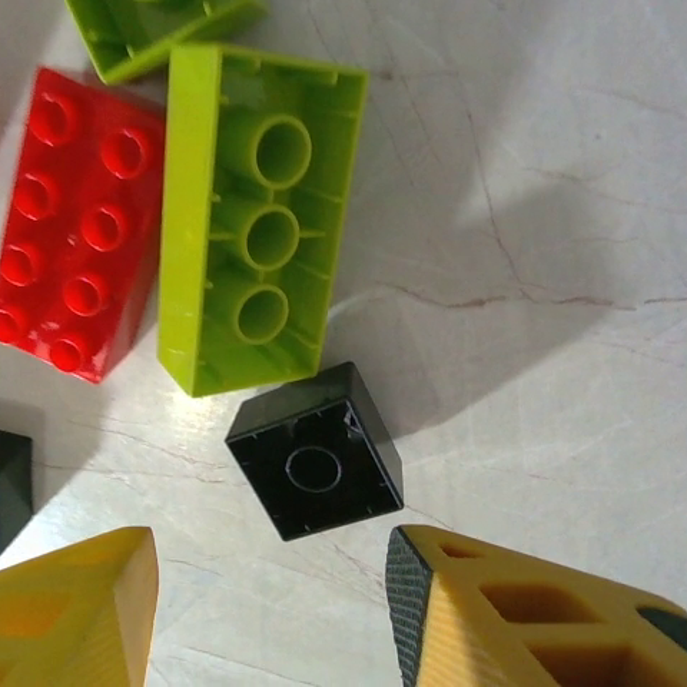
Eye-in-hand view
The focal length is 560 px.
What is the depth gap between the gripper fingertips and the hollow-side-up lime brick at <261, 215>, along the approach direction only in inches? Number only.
1.7

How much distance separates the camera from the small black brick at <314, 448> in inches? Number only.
5.0

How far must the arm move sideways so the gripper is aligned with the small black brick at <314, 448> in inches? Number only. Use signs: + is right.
0.4

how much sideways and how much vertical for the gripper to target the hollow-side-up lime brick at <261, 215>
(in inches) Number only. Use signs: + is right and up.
(-0.1, 1.8)

